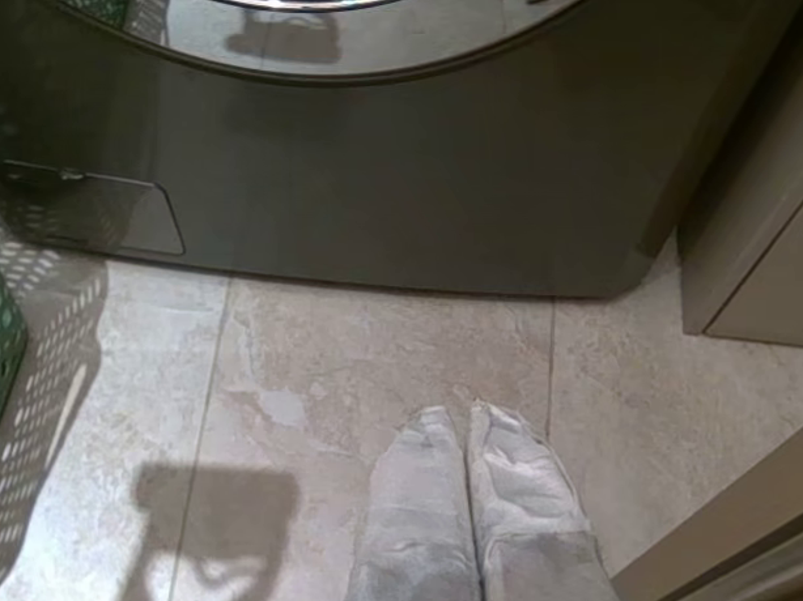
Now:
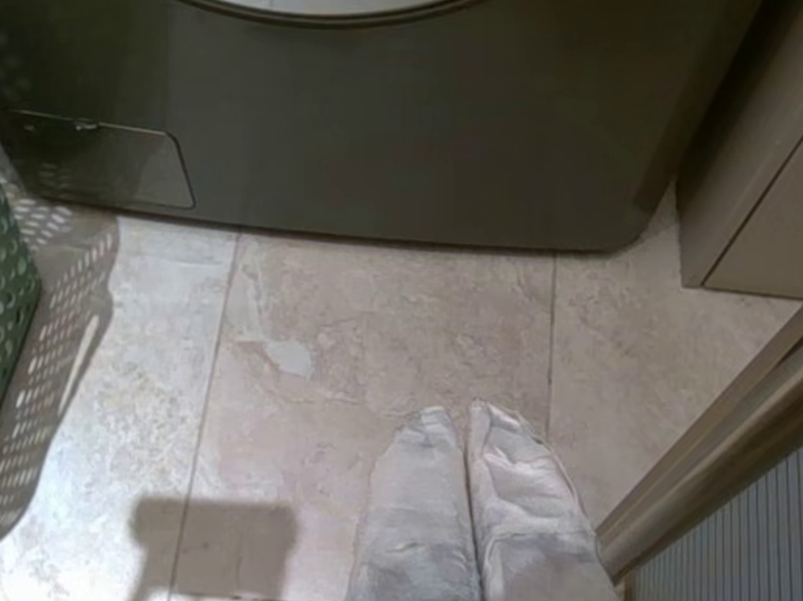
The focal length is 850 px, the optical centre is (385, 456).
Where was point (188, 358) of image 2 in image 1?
[179, 409]
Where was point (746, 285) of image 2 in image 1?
[748, 332]
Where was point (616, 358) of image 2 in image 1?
[617, 408]
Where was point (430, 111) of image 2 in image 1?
[426, 165]
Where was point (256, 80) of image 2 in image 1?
[247, 134]
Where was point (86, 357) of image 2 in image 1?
[74, 407]
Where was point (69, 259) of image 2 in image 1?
[57, 305]
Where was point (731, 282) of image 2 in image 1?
[734, 330]
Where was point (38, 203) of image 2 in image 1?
[25, 246]
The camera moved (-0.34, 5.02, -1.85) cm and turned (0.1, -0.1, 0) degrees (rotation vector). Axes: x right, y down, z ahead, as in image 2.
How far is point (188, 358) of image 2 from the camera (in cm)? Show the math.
Same point in image 1: (179, 409)
Lens distortion: small
Without the rotation = (179, 409) rotated by (-0.1, 0.1, 0) degrees = (181, 411)
Disparity in y = 411 - 358 = 53 px
Pixels from centre = 411 - 456 = -45 px
Depth = (focal length * move down - pixels from centre * move ahead) / disparity = (850 * 5.02 - (-45) * (-1.85)) / 53 = (4267 - 83.25) / 53 = 4183.75 / 53 = 78.9 cm
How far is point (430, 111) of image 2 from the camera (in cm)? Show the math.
Same point in image 1: (426, 165)
Lens distortion: small
Without the rotation = (426, 165) rotated by (-0.1, 0.1, 0) degrees = (427, 167)
Disparity in y = 167 - 111 = 56 px
Pixels from centre = 167 - 456 = -289 px
Depth = (focal length * move down - pixels from centre * move ahead) / disparity = (850 * 5.02 - (-289) * (-1.85)) / 56 = (4267 - 534.65) / 56 = 3732.35 / 56 = 66.6 cm
